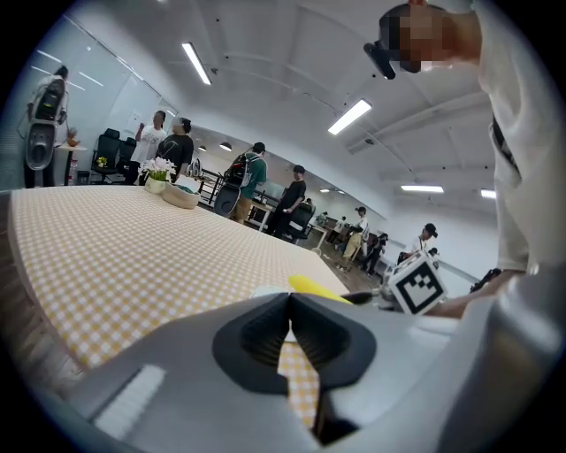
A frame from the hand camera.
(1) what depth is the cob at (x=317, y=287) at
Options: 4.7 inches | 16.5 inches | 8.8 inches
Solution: 8.8 inches
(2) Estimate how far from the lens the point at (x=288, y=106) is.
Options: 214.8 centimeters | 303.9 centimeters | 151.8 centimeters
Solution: 303.9 centimeters
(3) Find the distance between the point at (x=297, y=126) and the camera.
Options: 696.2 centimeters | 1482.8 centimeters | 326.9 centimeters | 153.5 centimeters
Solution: 326.9 centimeters
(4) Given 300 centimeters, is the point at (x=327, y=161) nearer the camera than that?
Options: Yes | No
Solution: No
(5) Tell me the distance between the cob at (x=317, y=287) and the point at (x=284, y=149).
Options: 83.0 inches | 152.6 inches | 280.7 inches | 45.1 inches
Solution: 152.6 inches
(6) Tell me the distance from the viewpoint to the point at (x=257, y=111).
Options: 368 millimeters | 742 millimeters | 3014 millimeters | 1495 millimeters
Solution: 3014 millimeters
